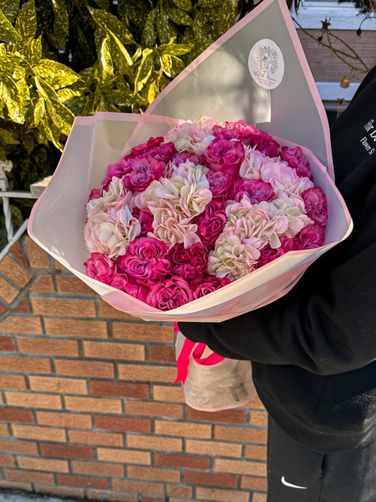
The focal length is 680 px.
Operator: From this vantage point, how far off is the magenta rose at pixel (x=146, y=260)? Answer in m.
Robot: Approximately 1.205 m
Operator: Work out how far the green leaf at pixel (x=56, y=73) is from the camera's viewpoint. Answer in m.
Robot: Approximately 1.613 m
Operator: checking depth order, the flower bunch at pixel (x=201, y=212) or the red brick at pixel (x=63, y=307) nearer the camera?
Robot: The flower bunch
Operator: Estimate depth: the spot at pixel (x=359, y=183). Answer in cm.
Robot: Approximately 127.6 cm
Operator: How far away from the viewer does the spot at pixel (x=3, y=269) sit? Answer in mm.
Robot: Approximately 1898 mm
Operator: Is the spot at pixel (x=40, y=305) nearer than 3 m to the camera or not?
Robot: Yes
